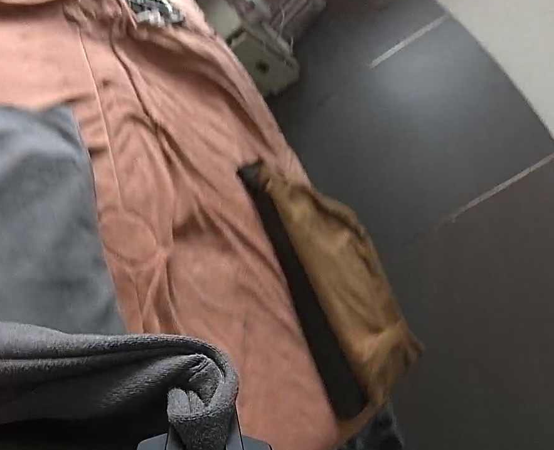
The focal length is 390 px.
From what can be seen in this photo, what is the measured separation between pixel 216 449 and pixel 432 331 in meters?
1.421

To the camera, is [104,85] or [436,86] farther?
[436,86]

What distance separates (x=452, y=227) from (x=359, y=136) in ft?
1.669

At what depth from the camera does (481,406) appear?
46.30 inches

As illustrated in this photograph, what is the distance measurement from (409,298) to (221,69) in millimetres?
1103

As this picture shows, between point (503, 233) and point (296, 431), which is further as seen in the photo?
point (503, 233)

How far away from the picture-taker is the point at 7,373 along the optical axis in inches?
3.46

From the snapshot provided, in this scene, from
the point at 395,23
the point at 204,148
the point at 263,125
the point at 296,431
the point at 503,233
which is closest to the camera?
the point at 296,431

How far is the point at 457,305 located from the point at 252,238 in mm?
1123

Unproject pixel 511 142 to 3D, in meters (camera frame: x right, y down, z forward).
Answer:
(0.883, -0.348, 1.233)

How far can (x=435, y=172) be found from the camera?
1377 millimetres

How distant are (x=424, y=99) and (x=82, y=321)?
150.6 centimetres

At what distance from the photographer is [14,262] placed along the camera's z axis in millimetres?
195

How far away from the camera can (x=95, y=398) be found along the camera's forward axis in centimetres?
10.6

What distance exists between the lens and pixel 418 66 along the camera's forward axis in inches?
55.90

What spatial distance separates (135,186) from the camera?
0.348 m

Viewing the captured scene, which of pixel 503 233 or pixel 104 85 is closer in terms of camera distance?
pixel 104 85

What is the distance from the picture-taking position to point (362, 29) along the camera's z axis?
1.537 m

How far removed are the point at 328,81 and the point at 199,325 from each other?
1509mm

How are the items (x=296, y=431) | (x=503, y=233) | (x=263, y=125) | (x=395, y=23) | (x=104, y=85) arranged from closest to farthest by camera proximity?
(x=296, y=431), (x=104, y=85), (x=263, y=125), (x=503, y=233), (x=395, y=23)

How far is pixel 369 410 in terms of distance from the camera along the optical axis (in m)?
0.427

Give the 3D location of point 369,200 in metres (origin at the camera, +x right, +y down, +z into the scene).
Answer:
(0.365, -0.105, 1.501)

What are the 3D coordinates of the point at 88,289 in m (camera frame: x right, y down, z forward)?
(-0.121, 0.039, 0.226)
